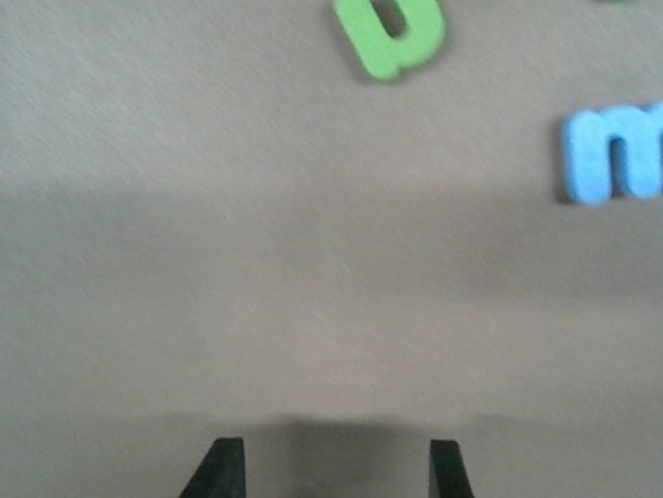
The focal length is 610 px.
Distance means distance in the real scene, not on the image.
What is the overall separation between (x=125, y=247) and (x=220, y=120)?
4.4cm

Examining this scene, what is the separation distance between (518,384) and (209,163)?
0.347ft

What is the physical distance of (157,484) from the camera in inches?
7.15

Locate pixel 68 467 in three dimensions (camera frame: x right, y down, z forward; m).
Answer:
(-0.077, 0.064, 0.183)

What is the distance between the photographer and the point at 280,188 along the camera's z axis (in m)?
0.167

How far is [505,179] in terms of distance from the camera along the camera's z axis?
163 mm

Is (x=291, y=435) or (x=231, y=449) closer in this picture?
(x=231, y=449)

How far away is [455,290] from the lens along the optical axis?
168 mm

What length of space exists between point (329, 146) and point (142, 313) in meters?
0.070

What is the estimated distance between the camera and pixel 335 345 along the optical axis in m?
0.172

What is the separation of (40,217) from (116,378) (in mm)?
49

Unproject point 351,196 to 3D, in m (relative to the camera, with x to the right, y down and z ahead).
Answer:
(0.006, -0.014, 0.166)

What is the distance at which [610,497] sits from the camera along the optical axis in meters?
0.173

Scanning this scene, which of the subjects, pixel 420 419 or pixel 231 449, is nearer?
pixel 231 449

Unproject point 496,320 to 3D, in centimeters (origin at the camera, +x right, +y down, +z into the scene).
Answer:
(4.6, 2.0, 16.8)

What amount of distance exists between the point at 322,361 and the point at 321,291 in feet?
0.066

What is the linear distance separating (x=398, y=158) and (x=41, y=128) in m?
0.096

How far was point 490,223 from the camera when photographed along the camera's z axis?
165mm

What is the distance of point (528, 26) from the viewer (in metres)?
0.157

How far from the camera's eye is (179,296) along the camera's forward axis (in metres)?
0.173
